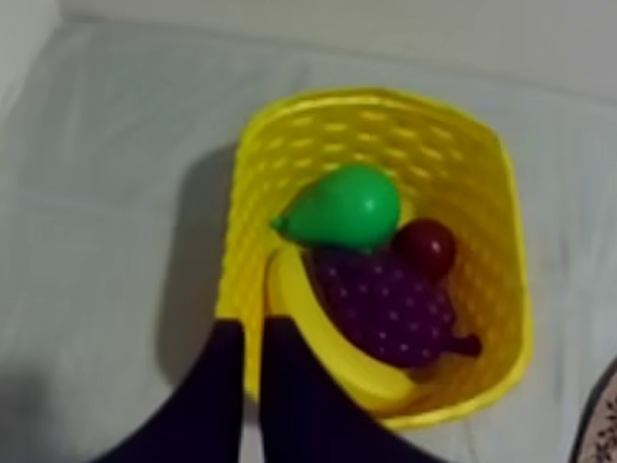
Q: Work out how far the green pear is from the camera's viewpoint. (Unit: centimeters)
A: 46.8
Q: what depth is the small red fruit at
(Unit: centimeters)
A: 45.2
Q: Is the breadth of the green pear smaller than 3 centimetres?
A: nope
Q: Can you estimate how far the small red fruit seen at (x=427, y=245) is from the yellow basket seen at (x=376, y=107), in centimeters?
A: 10.9
